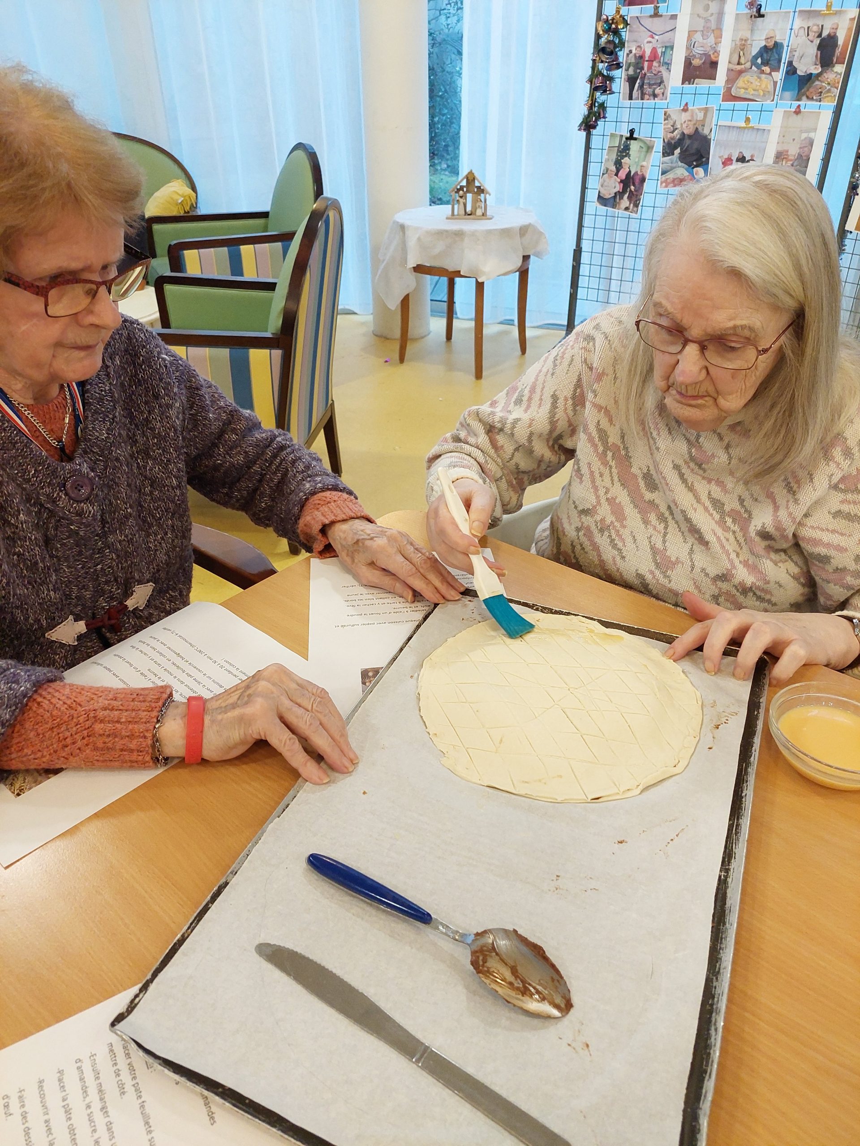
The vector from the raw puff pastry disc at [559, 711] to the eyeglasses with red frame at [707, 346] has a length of 36.5 cm.
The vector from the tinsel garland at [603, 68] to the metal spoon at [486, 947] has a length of 234.6 cm.
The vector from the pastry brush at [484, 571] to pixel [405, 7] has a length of 238.8 cm.
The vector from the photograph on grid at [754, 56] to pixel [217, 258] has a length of 129.7 cm.
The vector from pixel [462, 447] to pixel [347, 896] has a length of 60.6 cm.
